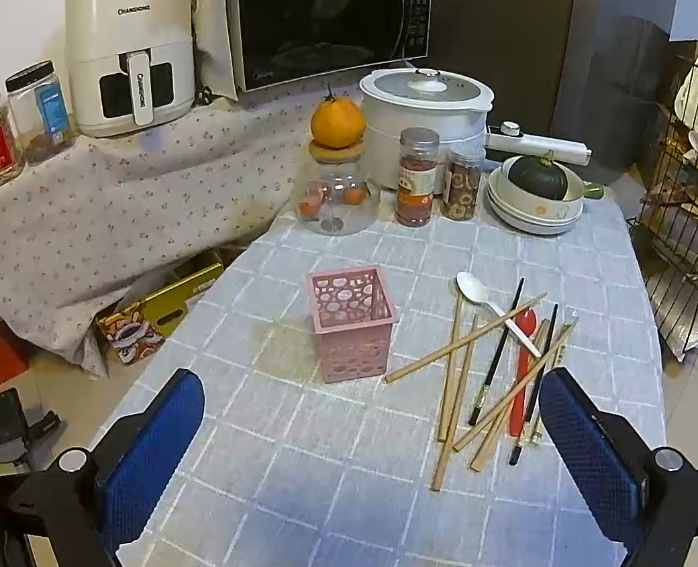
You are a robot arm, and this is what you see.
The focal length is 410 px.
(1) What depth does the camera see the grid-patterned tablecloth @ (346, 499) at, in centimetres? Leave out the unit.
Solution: 34.4
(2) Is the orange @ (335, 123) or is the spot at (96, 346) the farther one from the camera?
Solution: spot at (96, 346)
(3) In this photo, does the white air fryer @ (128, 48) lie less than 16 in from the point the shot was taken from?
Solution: no
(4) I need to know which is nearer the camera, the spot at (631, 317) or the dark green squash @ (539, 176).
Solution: spot at (631, 317)
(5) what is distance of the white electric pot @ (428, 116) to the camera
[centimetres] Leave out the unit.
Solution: 58.4
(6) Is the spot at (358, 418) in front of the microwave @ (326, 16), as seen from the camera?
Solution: yes
